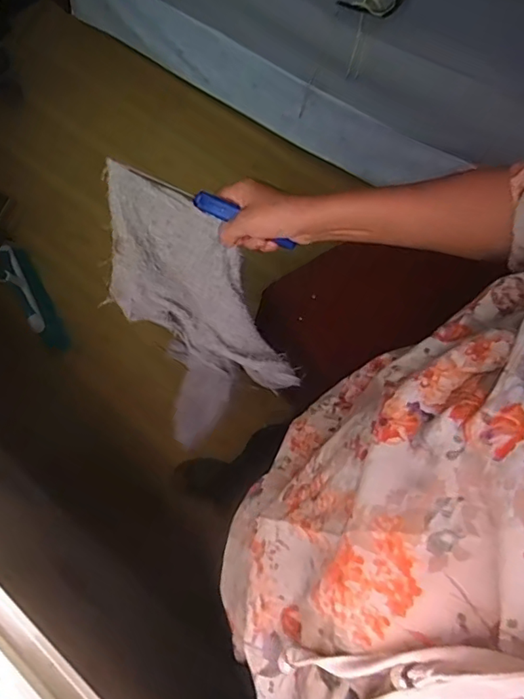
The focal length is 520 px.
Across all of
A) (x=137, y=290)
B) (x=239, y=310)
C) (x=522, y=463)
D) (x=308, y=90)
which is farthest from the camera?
(x=308, y=90)

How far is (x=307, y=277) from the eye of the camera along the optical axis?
38.50 inches

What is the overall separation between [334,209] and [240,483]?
3.017 ft

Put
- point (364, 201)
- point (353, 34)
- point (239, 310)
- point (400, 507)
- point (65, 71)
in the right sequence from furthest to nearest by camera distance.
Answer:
point (65, 71)
point (353, 34)
point (239, 310)
point (364, 201)
point (400, 507)

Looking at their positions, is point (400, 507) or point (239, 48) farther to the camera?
point (239, 48)

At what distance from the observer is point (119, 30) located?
5.111 ft

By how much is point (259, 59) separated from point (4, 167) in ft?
3.031

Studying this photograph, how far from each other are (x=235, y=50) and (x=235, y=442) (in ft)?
3.544

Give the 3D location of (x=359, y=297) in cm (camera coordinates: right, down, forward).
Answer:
(17.1, -10.3, 99.3)

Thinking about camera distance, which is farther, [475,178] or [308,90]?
[308,90]

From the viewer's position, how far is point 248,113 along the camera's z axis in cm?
149.0

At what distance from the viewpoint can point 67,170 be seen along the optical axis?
1687mm

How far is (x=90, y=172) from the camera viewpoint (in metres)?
1.687

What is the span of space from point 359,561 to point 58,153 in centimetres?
178.6

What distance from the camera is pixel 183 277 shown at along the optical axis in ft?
1.869

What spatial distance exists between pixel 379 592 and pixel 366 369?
0.694 feet

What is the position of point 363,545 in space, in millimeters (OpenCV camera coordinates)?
(43, 86, 251)

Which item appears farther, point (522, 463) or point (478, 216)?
point (478, 216)

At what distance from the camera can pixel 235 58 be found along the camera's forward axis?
4.718ft

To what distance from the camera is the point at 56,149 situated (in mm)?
1675

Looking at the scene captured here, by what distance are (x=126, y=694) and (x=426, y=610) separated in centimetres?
27.7

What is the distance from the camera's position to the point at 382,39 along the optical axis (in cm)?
117.6

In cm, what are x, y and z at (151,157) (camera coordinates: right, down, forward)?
(-37.2, -64.3, 165.2)
